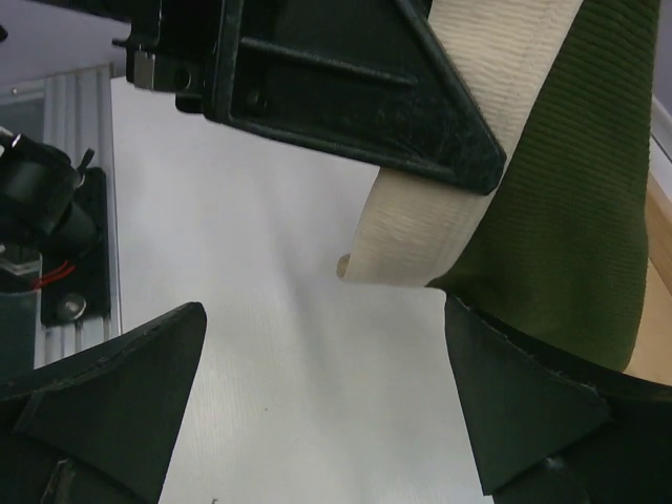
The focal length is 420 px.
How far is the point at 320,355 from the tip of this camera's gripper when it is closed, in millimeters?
293

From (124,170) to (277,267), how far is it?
0.246 meters

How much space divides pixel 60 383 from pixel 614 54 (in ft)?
0.519

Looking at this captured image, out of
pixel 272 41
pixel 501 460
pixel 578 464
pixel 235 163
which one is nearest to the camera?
pixel 578 464

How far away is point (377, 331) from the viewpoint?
44.0 centimetres

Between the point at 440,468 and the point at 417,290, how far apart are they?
17.7cm

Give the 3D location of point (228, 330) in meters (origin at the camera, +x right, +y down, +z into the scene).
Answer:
(-0.117, 0.080, 0.441)

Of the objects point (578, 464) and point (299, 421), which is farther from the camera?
point (299, 421)

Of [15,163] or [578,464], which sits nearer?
[578,464]

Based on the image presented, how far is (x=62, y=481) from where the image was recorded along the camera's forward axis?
73mm

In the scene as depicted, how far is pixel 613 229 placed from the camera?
0.148 m

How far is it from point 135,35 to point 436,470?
404mm

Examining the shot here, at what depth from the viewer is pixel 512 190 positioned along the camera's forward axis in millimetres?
136

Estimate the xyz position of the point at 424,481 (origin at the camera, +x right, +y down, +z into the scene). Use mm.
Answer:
(80, 209, 380)

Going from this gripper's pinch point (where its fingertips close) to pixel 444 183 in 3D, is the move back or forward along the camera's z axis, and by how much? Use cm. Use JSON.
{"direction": "back", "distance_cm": 2.5}

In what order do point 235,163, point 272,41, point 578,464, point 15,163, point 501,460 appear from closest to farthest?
point 578,464 < point 501,460 < point 272,41 < point 15,163 < point 235,163

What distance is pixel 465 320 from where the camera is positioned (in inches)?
4.91

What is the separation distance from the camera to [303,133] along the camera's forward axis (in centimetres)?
12.7

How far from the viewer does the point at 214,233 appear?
1.606ft

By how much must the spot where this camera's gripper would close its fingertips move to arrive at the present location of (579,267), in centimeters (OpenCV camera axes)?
(9.8, -1.5, 1.0)

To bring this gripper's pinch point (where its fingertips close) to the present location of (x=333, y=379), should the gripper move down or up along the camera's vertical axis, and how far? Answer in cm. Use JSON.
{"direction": "down", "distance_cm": 10.6}

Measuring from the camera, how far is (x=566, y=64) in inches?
4.63

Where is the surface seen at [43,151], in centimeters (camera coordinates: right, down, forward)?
(-26.9, -9.4, 37.4)

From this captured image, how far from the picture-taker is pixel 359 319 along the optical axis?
445mm

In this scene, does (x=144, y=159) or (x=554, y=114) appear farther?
(x=144, y=159)

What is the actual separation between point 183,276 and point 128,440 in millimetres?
394

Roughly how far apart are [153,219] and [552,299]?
457mm
